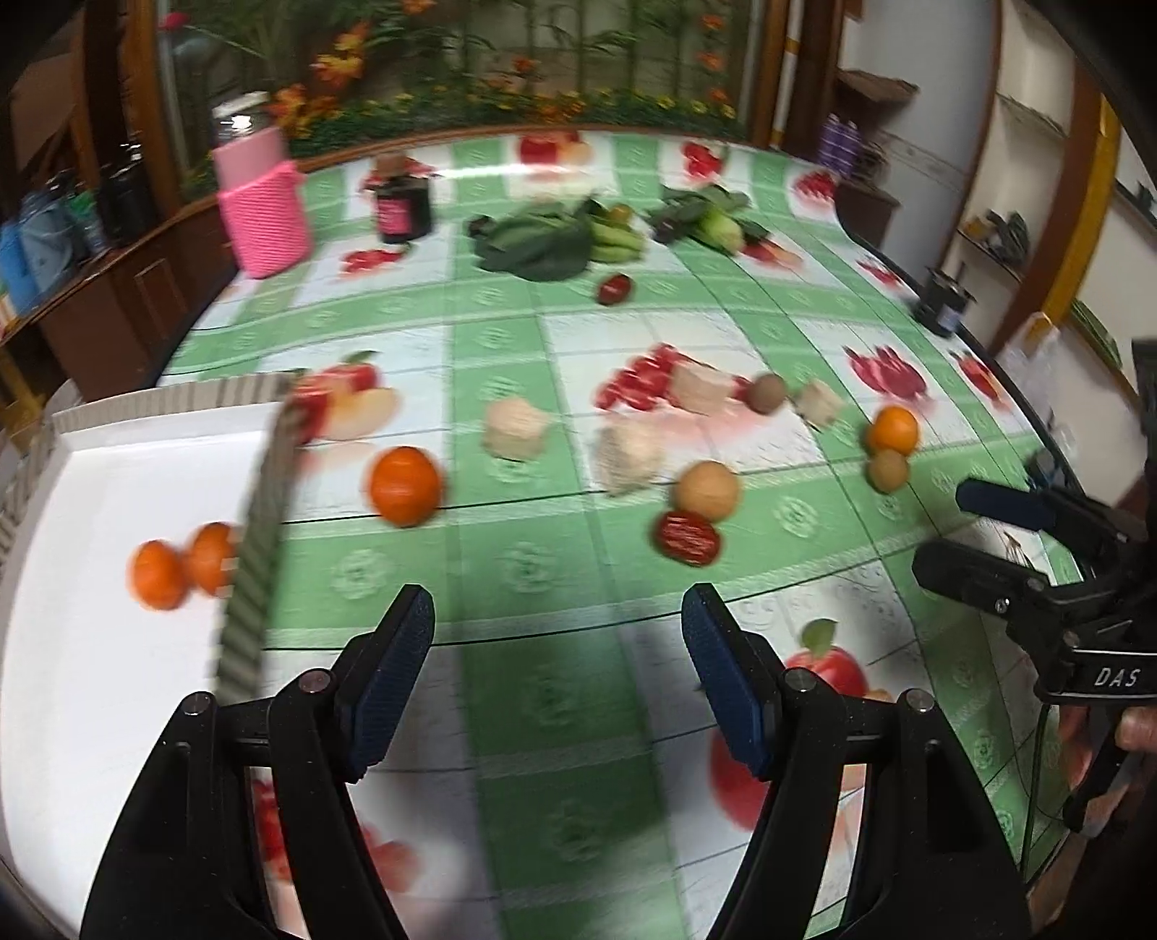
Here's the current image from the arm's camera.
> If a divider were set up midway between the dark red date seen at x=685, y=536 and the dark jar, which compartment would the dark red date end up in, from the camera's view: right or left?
right
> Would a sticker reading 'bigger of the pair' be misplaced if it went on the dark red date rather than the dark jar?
yes
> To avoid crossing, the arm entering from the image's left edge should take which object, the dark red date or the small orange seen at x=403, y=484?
the small orange
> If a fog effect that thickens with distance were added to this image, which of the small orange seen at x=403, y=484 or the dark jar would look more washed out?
the dark jar
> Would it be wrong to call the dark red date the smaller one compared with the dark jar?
no
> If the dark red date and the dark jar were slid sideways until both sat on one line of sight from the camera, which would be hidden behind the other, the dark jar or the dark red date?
the dark jar
